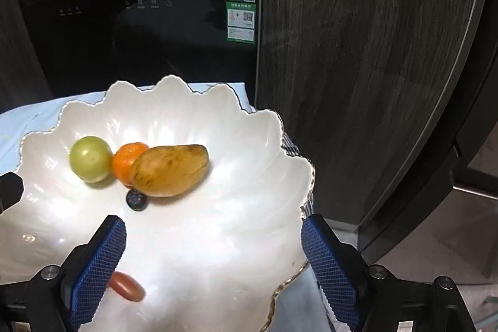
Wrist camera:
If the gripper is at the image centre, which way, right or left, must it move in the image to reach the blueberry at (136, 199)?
left

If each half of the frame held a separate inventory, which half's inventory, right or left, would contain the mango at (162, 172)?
left

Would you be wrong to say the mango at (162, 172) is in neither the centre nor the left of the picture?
yes

